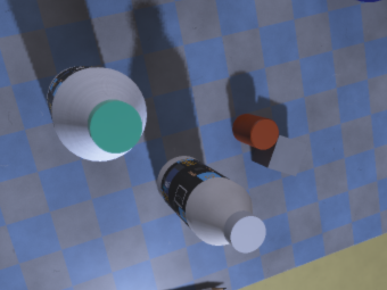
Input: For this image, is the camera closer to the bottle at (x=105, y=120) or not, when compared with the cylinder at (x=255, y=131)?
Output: Yes
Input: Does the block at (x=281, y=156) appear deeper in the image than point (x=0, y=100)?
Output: Yes
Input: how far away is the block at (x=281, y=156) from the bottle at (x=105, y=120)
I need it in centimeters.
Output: It comes to 27.8 cm.
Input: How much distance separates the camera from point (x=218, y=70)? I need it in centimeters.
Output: Depth: 47.2 cm.
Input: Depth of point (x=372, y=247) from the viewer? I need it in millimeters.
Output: Approximately 1536 mm.
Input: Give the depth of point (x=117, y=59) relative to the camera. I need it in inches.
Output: 17.0 in or so.
